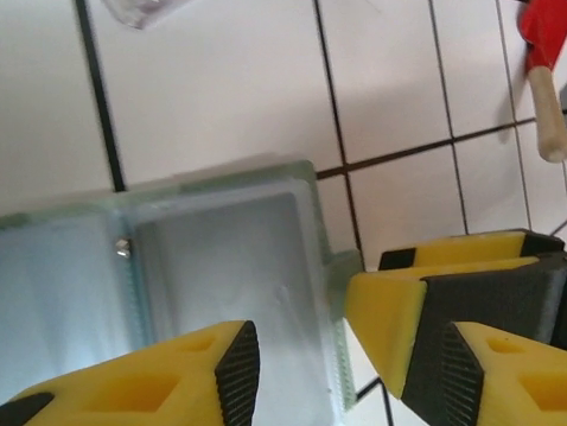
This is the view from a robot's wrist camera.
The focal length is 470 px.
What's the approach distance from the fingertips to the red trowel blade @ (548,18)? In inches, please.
13.9 in from the fingertips.
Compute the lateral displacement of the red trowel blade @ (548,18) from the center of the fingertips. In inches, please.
6.8 in to the right, more or less.
